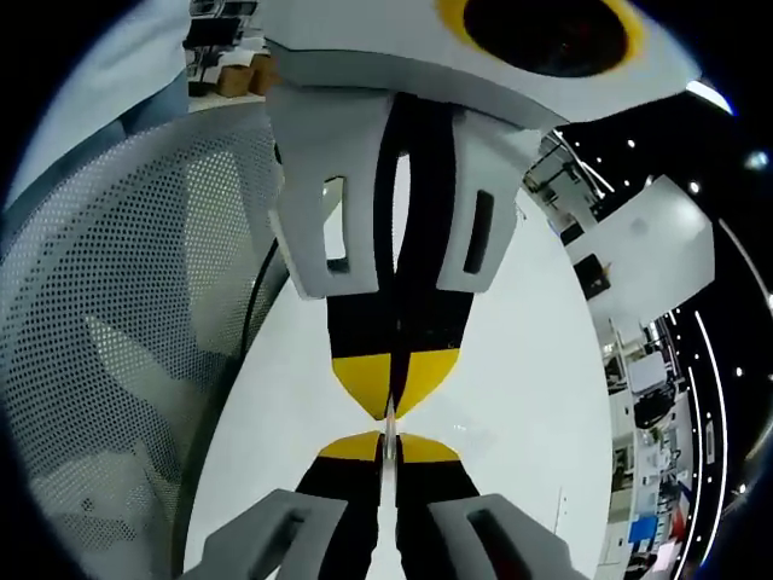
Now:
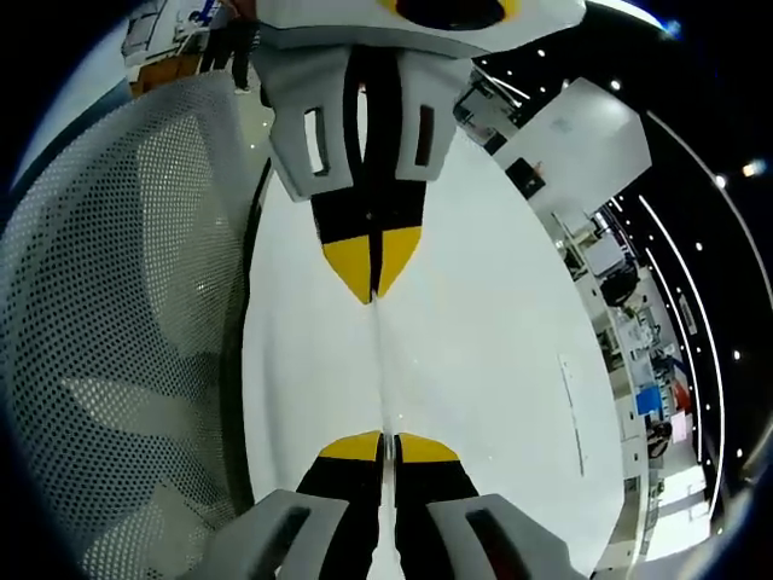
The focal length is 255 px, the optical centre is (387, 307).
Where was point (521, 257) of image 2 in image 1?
[561, 370]
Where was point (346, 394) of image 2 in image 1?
hidden
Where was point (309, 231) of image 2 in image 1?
hidden
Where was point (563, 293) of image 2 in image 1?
[593, 412]
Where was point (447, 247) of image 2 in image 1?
[484, 350]
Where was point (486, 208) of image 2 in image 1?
[542, 308]
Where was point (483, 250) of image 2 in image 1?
[523, 359]
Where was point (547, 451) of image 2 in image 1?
hidden
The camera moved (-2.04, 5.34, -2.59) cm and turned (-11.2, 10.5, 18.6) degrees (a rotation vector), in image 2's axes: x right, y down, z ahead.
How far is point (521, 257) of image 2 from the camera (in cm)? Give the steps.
Match in image 1: (561, 370)
Lens distortion: too large to triangulate
Estimated depth ≈ 60.5 cm
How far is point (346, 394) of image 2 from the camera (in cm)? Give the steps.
Match in image 1: hidden, so can't triangulate
Estimated depth ≈ 20.5 cm
